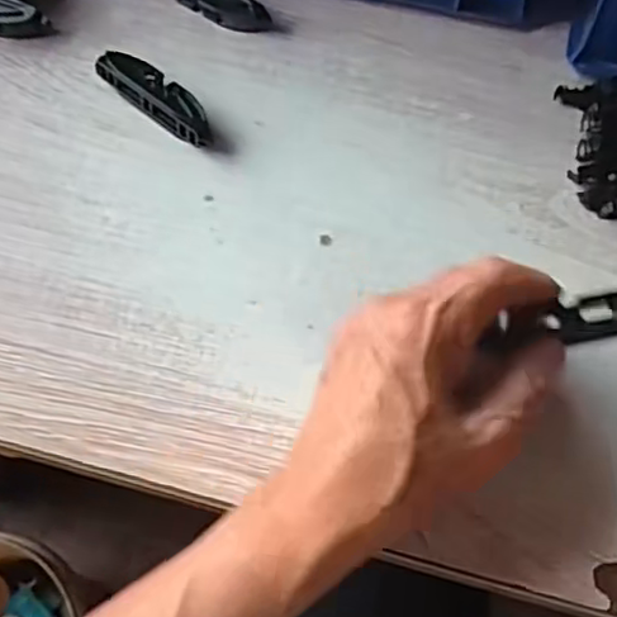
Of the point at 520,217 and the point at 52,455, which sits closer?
the point at 52,455

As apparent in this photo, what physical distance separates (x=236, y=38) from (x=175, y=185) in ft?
0.337

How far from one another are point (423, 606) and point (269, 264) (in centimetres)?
30.2

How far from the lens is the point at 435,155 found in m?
0.415

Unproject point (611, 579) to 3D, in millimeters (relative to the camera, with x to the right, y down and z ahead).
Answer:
(130, 116, 329)

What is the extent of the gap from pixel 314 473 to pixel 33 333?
6.53 inches

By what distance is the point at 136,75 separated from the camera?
0.420 m

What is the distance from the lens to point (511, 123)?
0.421m

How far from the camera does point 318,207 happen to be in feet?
1.329

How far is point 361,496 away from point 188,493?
0.328ft

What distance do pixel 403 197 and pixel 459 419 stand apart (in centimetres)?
15.7

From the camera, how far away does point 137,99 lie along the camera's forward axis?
1.393ft

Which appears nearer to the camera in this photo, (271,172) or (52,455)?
(52,455)

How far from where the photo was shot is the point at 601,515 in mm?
339

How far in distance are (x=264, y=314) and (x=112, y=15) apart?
0.703 feet

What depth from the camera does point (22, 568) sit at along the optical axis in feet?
3.312

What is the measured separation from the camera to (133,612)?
0.979 feet

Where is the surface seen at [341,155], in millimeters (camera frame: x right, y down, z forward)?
(18, -83, 417)

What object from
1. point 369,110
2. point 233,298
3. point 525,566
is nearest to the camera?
point 525,566

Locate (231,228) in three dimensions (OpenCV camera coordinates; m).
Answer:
(-0.040, -0.041, 0.402)

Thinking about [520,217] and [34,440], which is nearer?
[34,440]

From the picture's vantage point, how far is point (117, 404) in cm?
36.3

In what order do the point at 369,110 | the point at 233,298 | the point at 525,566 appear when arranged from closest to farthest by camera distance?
the point at 525,566
the point at 233,298
the point at 369,110
